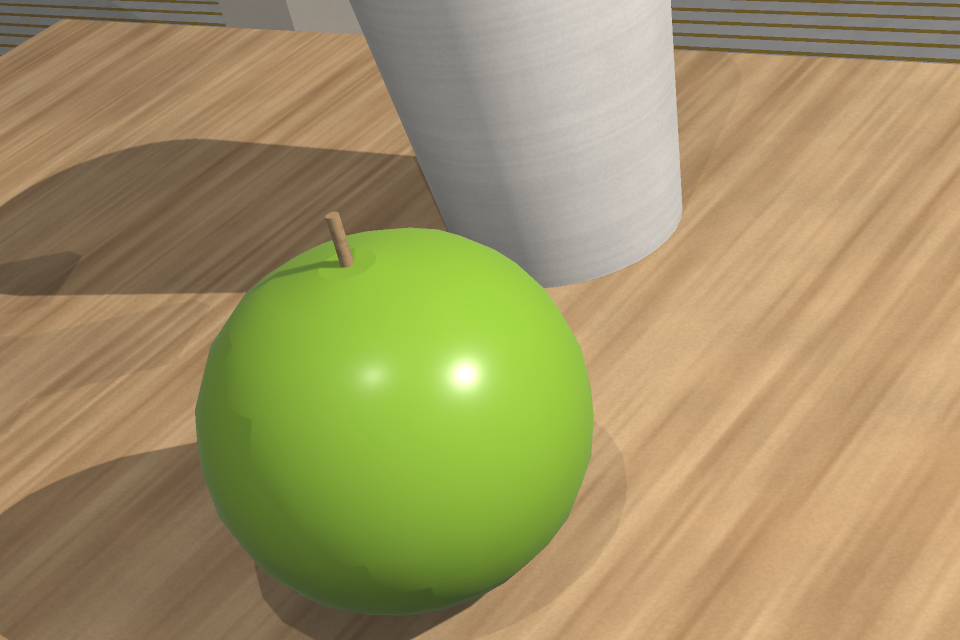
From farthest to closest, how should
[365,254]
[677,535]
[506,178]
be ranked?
[506,178], [677,535], [365,254]

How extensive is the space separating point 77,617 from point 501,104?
0.146 m

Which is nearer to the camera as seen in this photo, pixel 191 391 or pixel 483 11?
pixel 483 11

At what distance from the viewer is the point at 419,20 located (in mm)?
400

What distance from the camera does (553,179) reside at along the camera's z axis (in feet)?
1.380

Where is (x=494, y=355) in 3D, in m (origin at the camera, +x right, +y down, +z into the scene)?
(0.003, 0.006, 0.311)

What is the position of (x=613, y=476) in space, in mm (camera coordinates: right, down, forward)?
(27, 32, 368)

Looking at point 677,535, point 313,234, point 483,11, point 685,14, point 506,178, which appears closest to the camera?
point 677,535

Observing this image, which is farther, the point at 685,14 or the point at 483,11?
the point at 685,14

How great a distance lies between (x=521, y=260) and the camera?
43.7 cm

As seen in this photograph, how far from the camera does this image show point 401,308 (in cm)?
31.2

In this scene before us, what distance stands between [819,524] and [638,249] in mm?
117

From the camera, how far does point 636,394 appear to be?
392 millimetres

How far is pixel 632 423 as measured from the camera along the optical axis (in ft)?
1.256

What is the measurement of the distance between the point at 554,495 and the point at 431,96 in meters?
0.127

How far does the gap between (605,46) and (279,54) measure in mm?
240

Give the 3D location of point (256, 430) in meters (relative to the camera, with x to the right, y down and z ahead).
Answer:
(-0.039, 0.019, 0.311)

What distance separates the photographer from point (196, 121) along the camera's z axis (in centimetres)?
58.7

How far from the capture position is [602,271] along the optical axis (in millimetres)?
438

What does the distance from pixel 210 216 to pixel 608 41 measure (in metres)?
0.162

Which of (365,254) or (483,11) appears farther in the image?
(483,11)

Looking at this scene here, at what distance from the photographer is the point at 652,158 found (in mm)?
431
